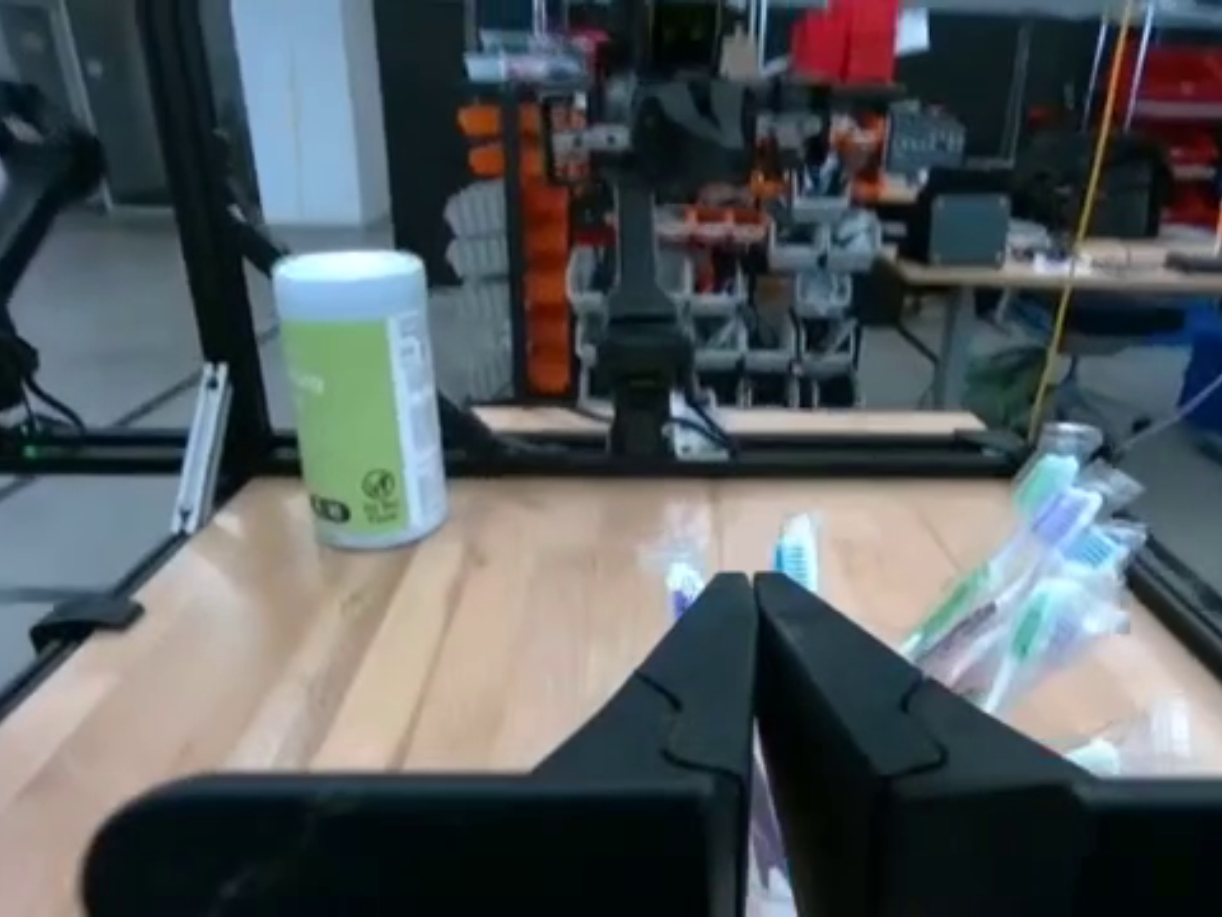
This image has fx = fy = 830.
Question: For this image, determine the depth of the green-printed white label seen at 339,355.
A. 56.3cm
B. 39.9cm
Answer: A.

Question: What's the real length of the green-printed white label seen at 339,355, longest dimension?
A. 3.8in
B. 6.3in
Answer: B.

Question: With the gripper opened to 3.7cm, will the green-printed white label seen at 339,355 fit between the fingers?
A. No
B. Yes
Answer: A.

